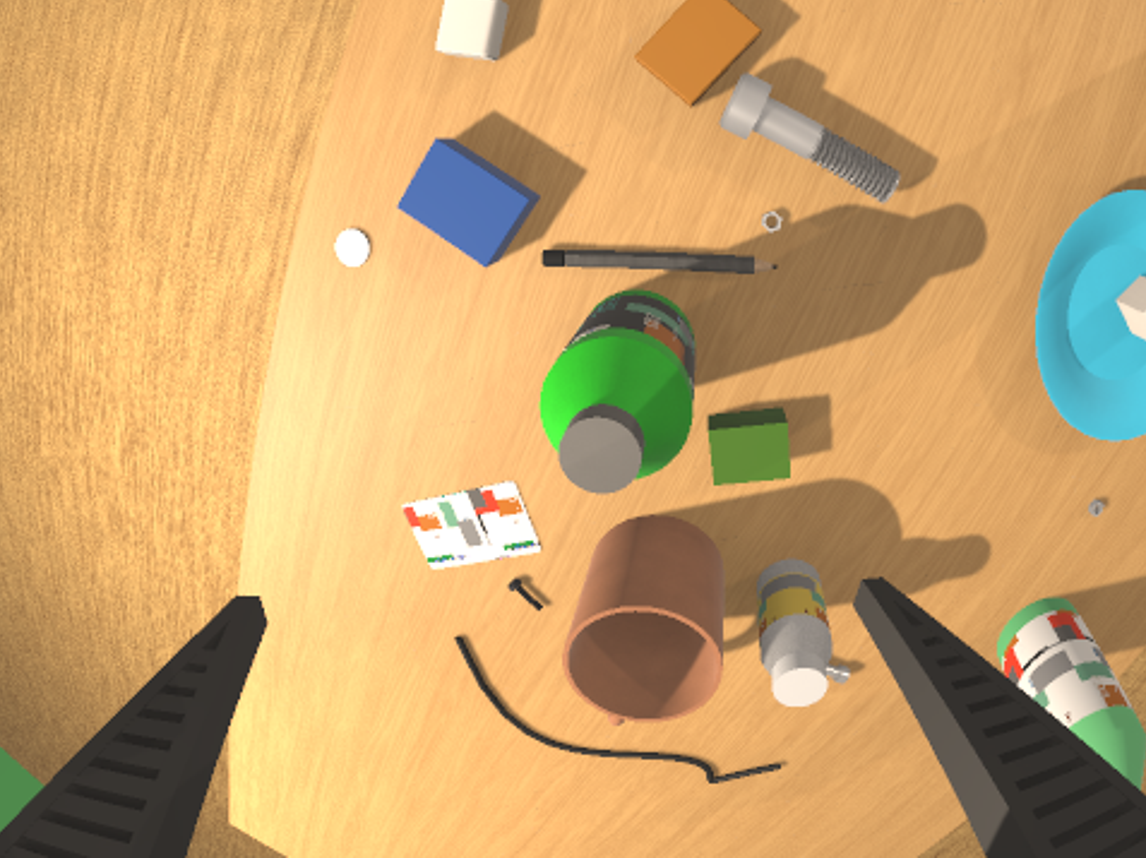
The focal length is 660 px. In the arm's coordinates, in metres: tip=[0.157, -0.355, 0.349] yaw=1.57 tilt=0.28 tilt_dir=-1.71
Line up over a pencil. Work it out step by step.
Pencil: pixel (654, 260)
Going straight down, the gripper lands at: (664, 293)
Offset right in the picture: about -0.005 m
Offset up in the picture: about 0.019 m
Picture right, in the arm's axes = (cos(yaw), sin(yaw)) = (cos(1.57), sin(1.57)) = (0.001, 1.000)
Picture up, in the arm's axes = (-sin(yaw), cos(yaw)) = (-1.000, 0.001)
Move = offset right * picture right + offset up * picture up = -0.005 * (0.001, 1.000) + 0.019 * (-1.000, 0.001) = (-0.019, -0.005) m
Goal = tip + move = (0.157, -0.355) + (-0.019, -0.005) = (0.138, -0.360) m
Distance to move = sqrt((-0.019)^2 + (-0.005)^2) = 0.01965 m
Lined up before the move (within 0.02 m)? 0.01965 < 0.02, so yes
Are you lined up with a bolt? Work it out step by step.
Bolt: pixel (806, 138)
Going straight down, the gripper lands at: (664, 293)
Offset right in the picture: about 0.067 m
Offset up in the picture: about 0.088 m
Picture right, in the arm's axes = (cos(yaw), sin(yaw)) = (cos(1.57), sin(1.57)) = (0.001, 1.000)
Picture up, in the arm's axes = (-sin(yaw), cos(yaw)) = (-1.000, 0.001)
Move = offset right * picture right + offset up * picture up = 0.067 * (0.001, 1.000) + 0.088 * (-1.000, 0.001) = (-0.088, 0.067) m
Goal = tip + move = (0.157, -0.355) + (-0.088, 0.067) = (0.069, -0.288) m
Distance to move = sqrt((-0.088)^2 + 0.067^2) = 0.111 m
Lined up (within 0.02 m)? 0.111 >= 0.02, so no
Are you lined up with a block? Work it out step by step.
Block: pixel (748, 445)
Going straight down, the gripper lands at: (664, 293)
Offset right in the picture: about 0.052 m
Offset up in the picture: about -0.074 m
Picture right, in the arm's axes = (cos(yaw), sin(yaw)) = (cos(1.57), sin(1.57)) = (0.001, 1.000)
Picture up, in the arm's axes = (-sin(yaw), cos(yaw)) = (-1.000, 0.001)
Move = offset right * picture right + offset up * picture up = 0.052 * (0.001, 1.000) + (-0.074) * (-1.000, 0.001) = (0.074, 0.052) m
Goal = tip + move = (0.157, -0.355) + (0.074, 0.052) = (0.231, -0.303) m
Distance to move = sqrt(0.074^2 + 0.052^2) = 0.090 m
Lined up (within 0.02 m)? 0.090 >= 0.02, so no
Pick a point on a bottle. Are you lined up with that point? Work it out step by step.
Bottle: pixel (621, 392)
Going straight down, the gripper lands at: (664, 293)
Offset right in the picture: about -0.009 m
Offset up in the picture: about -0.014 m
Picture right, in the arm's axes = (cos(yaw), sin(yaw)) = (cos(1.57), sin(1.57)) = (0.001, 1.000)
Picture up, in the arm's axes = (-sin(yaw), cos(yaw)) = (-1.000, 0.001)
Move = offset right * picture right + offset up * picture up = -0.009 * (0.001, 1.000) + (-0.014) * (-1.000, 0.001) = (0.014, -0.009) m
Goal = tip + move = (0.157, -0.355) + (0.014, -0.009) = (0.171, -0.364) m
Distance to move = sqrt(0.014^2 + (-0.009)^2) = 0.017 m
Lined up (within 0.02 m)? 0.017 < 0.02, so yes
